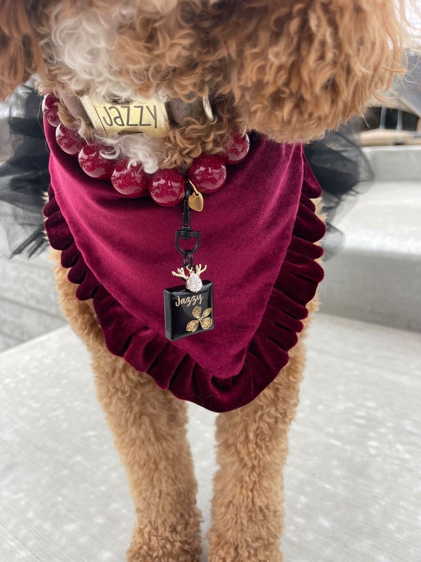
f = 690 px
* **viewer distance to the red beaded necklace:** 45 centimetres
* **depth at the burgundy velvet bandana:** 48 centimetres
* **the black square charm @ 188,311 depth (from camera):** 46 centimetres
